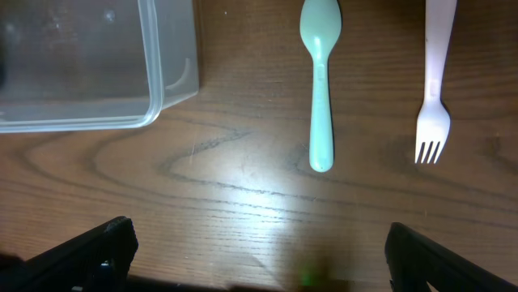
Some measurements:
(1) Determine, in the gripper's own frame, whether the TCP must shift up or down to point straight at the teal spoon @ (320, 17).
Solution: up
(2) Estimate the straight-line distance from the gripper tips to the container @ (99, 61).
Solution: approx. 263 millimetres
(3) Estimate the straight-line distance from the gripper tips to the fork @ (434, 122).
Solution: approx. 203 millimetres
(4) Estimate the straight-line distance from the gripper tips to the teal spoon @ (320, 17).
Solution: approx. 188 millimetres
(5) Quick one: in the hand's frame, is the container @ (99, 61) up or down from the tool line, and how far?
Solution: up: 38 millimetres
